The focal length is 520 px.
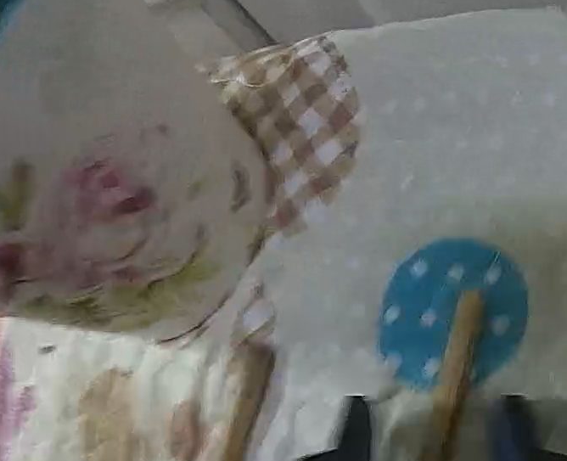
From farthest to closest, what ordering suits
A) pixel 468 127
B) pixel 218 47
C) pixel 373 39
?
pixel 218 47
pixel 373 39
pixel 468 127

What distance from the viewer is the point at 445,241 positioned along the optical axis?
137 millimetres

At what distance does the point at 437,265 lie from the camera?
0.136 meters

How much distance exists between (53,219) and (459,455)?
113 millimetres

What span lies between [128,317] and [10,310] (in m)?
0.039

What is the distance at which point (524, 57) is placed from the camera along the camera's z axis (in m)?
0.142

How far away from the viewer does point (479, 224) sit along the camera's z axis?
0.133 metres

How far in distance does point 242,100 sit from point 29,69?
119 mm

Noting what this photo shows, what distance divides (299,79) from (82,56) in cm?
10.0

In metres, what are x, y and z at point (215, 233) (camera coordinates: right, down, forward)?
(-0.021, 0.001, 0.162)

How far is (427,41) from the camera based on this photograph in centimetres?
16.8

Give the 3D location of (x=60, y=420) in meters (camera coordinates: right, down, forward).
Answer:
(-0.106, 0.081, 0.213)

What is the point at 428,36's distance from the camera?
16.9 cm

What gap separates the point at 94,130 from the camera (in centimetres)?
11.7

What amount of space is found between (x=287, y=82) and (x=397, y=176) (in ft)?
0.224

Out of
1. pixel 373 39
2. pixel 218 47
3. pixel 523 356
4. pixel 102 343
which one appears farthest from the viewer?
pixel 218 47

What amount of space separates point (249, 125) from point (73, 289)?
9.8cm

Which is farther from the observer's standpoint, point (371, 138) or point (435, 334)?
point (371, 138)

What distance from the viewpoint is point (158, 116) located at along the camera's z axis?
135 millimetres

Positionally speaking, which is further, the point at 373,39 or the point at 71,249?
the point at 373,39

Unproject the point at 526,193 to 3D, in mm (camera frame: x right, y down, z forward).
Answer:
(64, -11, 128)

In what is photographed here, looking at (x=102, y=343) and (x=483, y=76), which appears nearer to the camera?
(x=483, y=76)

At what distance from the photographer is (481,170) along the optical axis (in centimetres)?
13.9
